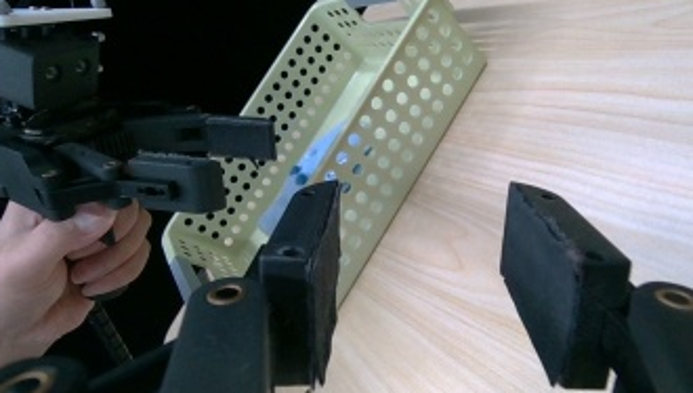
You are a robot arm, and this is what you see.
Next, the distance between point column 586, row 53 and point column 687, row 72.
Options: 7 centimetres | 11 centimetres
7 centimetres
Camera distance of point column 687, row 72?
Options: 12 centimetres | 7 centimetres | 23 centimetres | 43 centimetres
23 centimetres
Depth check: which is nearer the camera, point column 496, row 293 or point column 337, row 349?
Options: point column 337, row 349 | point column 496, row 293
point column 496, row 293
